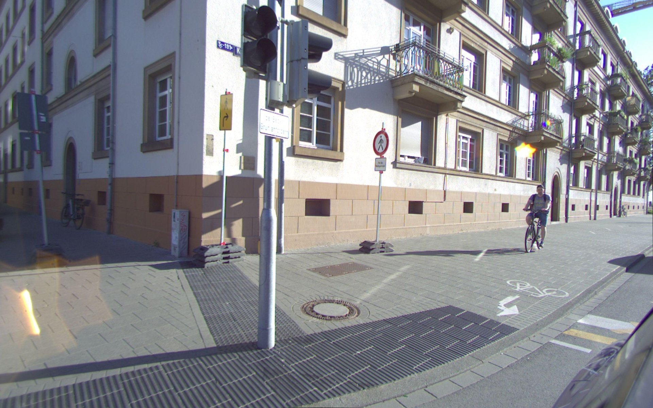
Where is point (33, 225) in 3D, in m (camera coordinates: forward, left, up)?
(11.34, 9.68, -0.83)

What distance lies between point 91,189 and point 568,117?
1010 inches

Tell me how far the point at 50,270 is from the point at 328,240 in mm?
5598

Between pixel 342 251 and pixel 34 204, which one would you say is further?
pixel 34 204

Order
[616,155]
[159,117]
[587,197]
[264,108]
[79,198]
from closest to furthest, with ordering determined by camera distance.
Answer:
1. [264,108]
2. [159,117]
3. [79,198]
4. [587,197]
5. [616,155]

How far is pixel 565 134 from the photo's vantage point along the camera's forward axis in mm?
21122

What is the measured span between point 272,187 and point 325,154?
1718mm

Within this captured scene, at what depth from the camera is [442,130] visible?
12.1 m

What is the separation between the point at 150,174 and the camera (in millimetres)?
8170

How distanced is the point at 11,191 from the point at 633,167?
53.5 metres

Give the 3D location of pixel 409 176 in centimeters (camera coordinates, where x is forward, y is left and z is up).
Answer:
(1088, -281, 73)

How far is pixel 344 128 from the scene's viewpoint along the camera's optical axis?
8934 millimetres

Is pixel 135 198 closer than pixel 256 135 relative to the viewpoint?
No

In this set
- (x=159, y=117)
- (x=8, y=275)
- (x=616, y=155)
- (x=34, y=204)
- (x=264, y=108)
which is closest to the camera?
(x=264, y=108)

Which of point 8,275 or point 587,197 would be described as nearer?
point 8,275

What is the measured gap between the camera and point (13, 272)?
5.38 metres

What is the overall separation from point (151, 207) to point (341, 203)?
473cm

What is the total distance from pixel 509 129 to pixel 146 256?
51.9 ft

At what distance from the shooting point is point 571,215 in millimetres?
22222

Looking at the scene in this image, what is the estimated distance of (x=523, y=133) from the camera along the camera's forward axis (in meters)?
16.8

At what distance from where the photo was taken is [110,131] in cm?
959

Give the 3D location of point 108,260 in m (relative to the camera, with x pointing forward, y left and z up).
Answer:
(6.13, 3.89, -1.06)

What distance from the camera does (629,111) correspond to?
34.0 m
